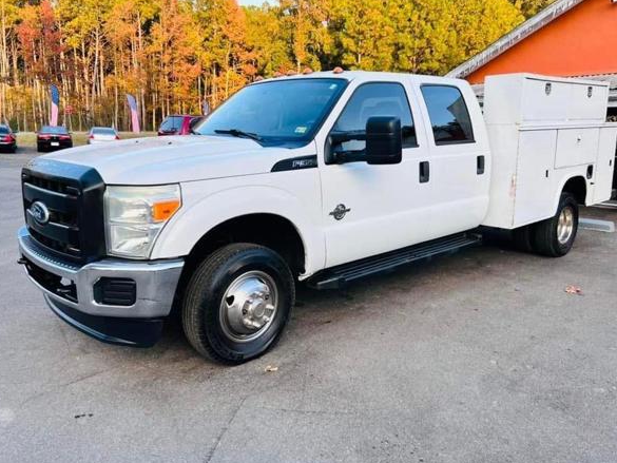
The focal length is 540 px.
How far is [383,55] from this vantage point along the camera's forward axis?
31.2 meters

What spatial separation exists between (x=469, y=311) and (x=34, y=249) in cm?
364

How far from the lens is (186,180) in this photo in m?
3.33

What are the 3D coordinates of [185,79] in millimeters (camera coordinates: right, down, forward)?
(-9159, -11276, 40108)

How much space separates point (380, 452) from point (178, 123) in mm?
18613

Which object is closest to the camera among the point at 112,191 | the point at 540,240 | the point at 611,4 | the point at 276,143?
the point at 112,191

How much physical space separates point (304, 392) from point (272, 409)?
0.27 m

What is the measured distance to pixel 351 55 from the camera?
31705mm

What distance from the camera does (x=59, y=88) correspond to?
4301 cm

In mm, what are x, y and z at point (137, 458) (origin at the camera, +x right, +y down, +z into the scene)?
(-883, 1171, 2822)

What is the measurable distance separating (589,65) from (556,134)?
7.98 meters

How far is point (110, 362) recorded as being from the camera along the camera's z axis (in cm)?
390

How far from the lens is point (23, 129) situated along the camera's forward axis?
46.1m

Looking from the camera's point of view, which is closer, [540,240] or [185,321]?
[185,321]

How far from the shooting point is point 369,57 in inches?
1241

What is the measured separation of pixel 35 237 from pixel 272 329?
1.83 metres

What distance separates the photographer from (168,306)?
10.9 ft

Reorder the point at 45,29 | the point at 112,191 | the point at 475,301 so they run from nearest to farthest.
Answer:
1. the point at 112,191
2. the point at 475,301
3. the point at 45,29

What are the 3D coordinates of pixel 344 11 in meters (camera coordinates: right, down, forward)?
(2.12, -13.00, 31.73)

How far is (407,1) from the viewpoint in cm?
3185

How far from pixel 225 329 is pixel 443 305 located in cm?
232

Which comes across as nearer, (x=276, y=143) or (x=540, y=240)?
(x=276, y=143)
